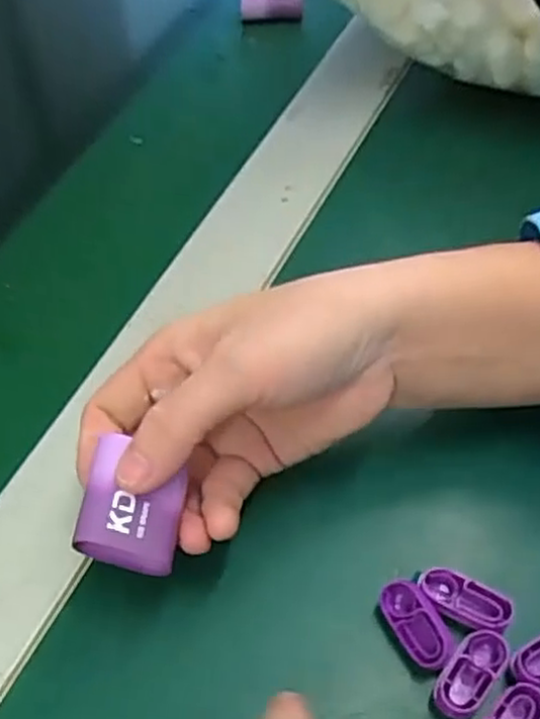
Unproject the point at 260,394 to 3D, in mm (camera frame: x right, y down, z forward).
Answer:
(-4, 13, 239)

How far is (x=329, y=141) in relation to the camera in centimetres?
46.5

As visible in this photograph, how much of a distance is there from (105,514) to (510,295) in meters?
0.158

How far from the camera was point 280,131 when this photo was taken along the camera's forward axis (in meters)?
0.462

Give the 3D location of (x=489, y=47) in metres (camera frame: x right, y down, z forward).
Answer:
(0.112, -0.154, 0.435)

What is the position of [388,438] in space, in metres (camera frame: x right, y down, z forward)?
(0.049, 0.035, 0.307)

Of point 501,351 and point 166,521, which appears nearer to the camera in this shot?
point 166,521

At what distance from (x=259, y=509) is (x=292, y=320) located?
0.261 feet

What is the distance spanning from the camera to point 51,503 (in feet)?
0.949

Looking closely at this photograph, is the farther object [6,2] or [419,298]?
[6,2]

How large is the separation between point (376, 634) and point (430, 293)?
12.3 centimetres

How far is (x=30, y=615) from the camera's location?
0.836 ft

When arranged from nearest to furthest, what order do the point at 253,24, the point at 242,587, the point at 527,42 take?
the point at 242,587 < the point at 527,42 < the point at 253,24

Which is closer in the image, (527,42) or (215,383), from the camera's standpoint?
(215,383)

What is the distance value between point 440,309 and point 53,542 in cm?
16.8

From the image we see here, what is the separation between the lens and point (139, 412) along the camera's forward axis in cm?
27.1

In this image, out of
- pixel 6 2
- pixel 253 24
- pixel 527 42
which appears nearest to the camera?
pixel 527 42

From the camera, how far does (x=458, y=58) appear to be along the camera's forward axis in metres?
0.446

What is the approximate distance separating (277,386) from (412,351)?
54 mm

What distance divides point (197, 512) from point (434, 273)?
0.389 feet

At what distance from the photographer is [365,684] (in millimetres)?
246

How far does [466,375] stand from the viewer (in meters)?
0.278

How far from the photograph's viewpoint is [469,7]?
0.414 meters
